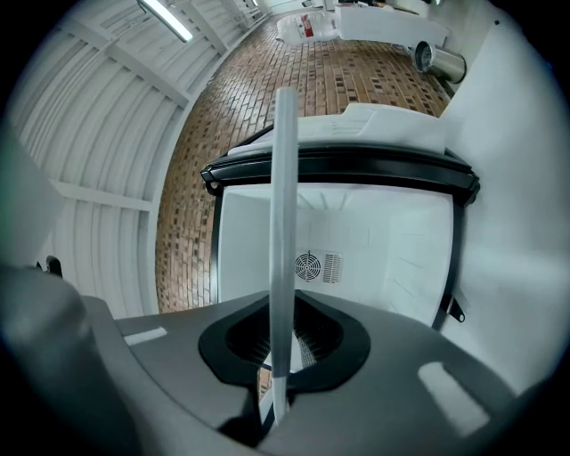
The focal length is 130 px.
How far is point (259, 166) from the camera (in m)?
0.185
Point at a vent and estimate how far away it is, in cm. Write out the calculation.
Location: (307, 264)
Edge pixels: (301, 255), (313, 279)
Apparent size = sqrt((313 - 301)**2 + (279 - 255)**2) = 27 px
True size ~ 8.5 cm
Depth = focal length * true size / apparent size = 130 * 8.5 / 27 = 40.9 cm
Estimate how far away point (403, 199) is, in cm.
17.2
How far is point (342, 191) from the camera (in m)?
0.191
